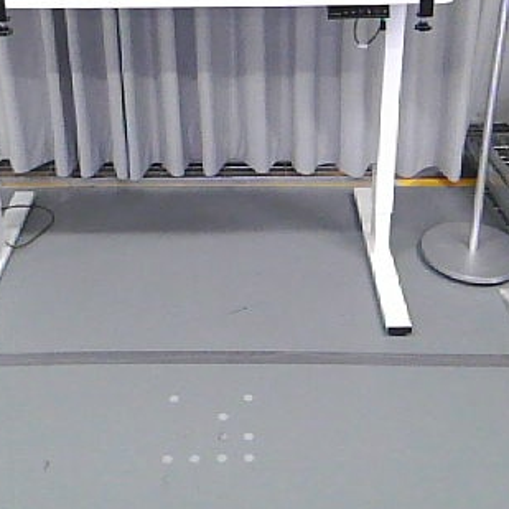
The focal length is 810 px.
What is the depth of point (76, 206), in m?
2.480
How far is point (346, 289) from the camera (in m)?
2.166
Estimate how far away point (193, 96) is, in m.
2.549
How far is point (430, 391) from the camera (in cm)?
182.9
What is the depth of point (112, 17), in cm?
238.9
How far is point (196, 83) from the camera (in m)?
2.546
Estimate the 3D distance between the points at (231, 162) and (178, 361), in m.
0.862
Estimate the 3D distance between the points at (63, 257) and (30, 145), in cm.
52.7
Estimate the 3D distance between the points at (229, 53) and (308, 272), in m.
0.704
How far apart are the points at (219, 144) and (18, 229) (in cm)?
65.4
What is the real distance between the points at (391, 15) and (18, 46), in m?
1.188
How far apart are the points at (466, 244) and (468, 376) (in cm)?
43.1
